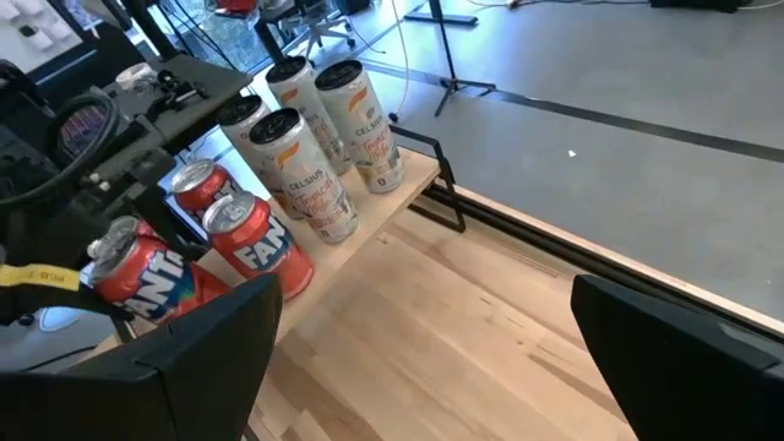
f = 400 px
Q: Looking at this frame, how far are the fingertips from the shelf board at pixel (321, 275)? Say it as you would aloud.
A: Three hundred fifty-seven millimetres
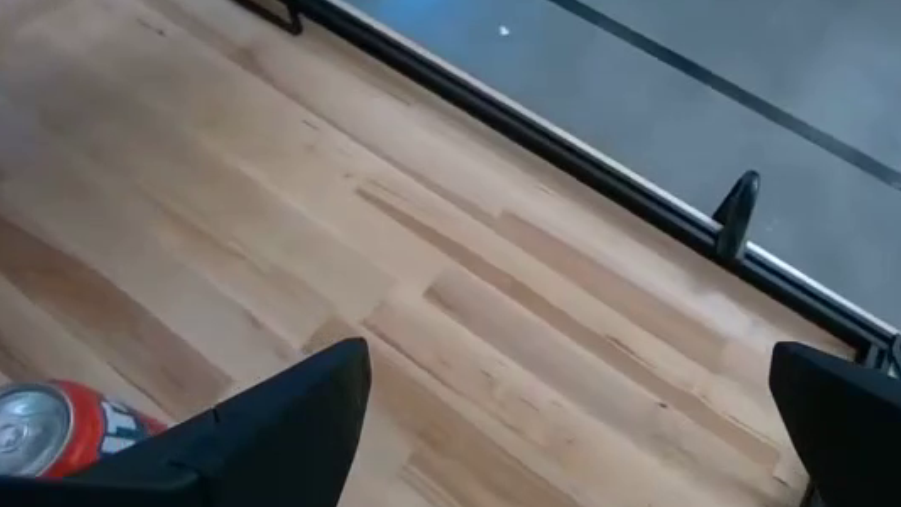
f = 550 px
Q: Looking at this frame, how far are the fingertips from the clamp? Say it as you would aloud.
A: Four hundred ten millimetres
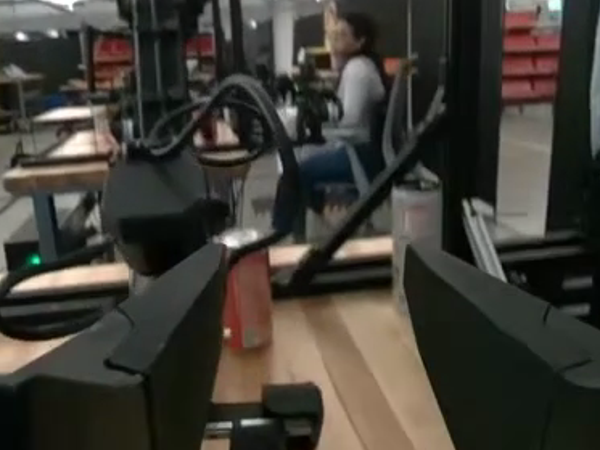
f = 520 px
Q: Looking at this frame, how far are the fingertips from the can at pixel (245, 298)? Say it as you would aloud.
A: Four hundred fifty millimetres
